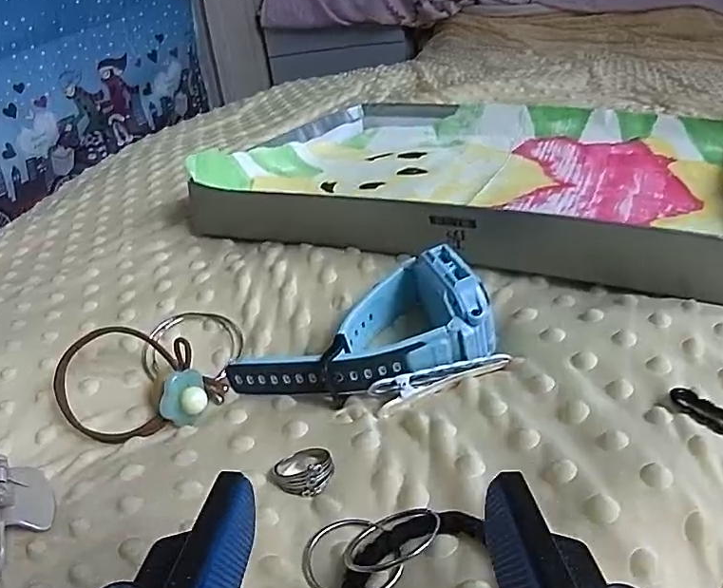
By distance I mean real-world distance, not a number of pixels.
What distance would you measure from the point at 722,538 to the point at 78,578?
19.8cm

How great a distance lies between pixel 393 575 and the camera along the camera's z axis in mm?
148

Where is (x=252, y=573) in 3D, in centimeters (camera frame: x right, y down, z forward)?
(-3.2, 8.0, 15.4)

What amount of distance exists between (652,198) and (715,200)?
4.8 centimetres

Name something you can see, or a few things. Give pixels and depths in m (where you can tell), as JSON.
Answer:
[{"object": "shallow grey tray", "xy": [693, 268], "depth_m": 0.231}, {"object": "silver ring", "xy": [303, 469]}]

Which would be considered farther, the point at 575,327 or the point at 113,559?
the point at 575,327

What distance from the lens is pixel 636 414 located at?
7.17 inches

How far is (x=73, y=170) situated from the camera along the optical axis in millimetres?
988

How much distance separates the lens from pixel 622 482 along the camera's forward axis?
0.502 feet

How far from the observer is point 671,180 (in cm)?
38.3

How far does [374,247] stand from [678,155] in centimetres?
27.5

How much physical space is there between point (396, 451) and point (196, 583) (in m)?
0.121

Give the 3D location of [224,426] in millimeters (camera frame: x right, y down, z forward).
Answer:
(-54, 52, 223)

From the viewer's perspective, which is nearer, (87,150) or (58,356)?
(58,356)

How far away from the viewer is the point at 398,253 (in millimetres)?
304

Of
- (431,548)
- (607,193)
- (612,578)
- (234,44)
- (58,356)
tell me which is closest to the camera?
(612,578)

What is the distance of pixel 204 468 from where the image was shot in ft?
0.646

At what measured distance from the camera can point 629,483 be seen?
15.2 cm
